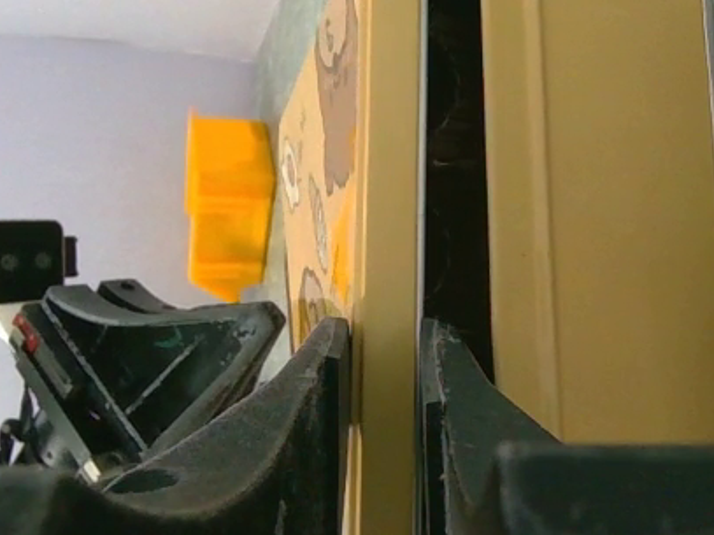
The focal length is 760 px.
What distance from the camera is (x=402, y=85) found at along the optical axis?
0.483 ft

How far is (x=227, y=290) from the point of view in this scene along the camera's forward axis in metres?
0.839

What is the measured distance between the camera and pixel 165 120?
0.919 m

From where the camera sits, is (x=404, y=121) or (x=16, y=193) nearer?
(x=404, y=121)

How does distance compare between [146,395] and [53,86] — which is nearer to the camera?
[146,395]

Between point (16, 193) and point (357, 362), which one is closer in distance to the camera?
point (357, 362)

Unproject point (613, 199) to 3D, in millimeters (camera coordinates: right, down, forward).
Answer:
(54, -14, 155)

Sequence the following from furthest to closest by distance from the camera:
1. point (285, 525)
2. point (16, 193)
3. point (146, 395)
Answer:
point (16, 193), point (146, 395), point (285, 525)

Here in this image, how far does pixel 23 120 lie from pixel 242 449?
88.9cm

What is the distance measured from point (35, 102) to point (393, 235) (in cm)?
84.5

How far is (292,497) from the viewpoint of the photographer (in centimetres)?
7.5

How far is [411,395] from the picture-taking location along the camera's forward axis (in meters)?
0.136

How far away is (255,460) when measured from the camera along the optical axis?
0.271 ft

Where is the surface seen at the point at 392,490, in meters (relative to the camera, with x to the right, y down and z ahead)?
(0.006, 0.038, 0.130)

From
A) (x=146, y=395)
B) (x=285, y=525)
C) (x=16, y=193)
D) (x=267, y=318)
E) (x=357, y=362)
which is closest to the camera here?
(x=285, y=525)

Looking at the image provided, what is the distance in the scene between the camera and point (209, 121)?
794mm

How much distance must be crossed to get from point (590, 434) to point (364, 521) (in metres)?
0.049

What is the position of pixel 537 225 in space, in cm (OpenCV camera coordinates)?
(3.7, -0.8, 15.1)

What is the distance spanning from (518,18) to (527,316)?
62mm

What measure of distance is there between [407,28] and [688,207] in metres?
0.071

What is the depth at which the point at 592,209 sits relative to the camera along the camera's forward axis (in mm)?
154

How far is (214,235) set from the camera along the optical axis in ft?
2.551

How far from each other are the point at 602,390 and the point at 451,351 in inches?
1.77
